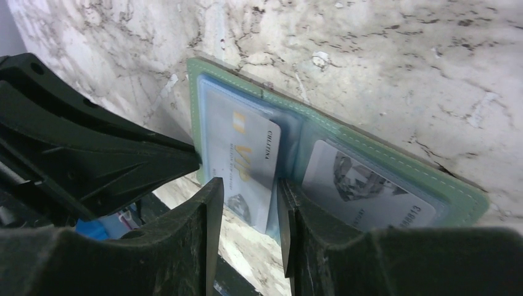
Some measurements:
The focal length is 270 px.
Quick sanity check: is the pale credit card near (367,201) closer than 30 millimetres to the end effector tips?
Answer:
no
